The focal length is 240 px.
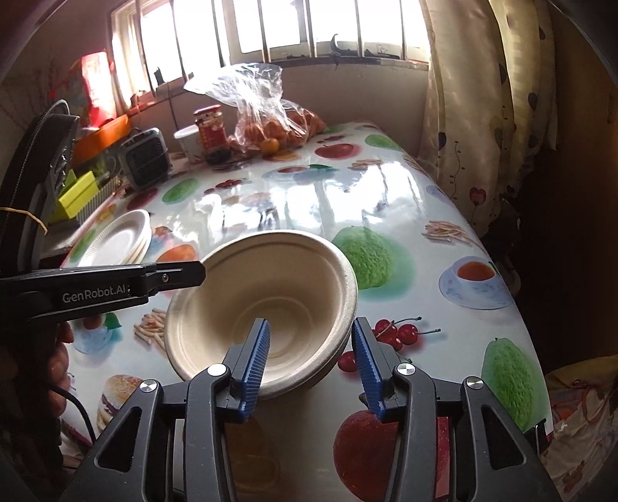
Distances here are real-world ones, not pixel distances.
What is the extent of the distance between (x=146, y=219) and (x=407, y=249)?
1.154ft

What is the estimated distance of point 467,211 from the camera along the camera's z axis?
449 millimetres

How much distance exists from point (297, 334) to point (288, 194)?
9.38 inches

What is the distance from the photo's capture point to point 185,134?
0.453m

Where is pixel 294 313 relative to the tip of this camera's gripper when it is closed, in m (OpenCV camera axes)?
(-0.011, 0.001, 0.043)

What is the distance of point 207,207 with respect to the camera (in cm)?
34.8

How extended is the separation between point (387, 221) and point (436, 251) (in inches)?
2.90

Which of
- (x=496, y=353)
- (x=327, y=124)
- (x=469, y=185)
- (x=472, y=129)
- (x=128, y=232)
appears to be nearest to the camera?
(x=496, y=353)

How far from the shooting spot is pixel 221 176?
16.80 inches

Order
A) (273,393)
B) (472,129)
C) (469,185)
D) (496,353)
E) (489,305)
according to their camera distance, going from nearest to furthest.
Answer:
(273,393)
(496,353)
(489,305)
(472,129)
(469,185)

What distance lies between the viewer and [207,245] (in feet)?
0.921

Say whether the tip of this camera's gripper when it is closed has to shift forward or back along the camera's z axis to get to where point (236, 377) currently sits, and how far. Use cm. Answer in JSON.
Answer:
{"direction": "back", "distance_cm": 5.6}

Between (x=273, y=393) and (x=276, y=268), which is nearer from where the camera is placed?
(x=273, y=393)

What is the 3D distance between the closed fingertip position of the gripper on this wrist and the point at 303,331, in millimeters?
35

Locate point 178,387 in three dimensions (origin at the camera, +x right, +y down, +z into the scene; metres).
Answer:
(-0.047, 0.045, 0.068)

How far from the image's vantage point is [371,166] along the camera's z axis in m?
0.379

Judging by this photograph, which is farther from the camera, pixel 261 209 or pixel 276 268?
pixel 261 209

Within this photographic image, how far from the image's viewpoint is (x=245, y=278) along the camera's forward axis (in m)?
0.186

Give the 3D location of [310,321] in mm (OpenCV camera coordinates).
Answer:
(2, 41, 163)

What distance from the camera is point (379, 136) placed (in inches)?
18.91

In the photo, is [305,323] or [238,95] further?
[238,95]

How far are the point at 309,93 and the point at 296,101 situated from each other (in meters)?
0.046

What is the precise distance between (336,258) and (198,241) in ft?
0.704

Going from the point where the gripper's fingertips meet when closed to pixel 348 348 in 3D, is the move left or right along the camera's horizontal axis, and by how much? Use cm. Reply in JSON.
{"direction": "right", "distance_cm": 3.1}

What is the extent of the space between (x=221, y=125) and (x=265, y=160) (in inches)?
5.47

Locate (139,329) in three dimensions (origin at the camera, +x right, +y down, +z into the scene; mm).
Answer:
(-181, 72, 199)

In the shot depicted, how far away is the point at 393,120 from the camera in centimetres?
62.1
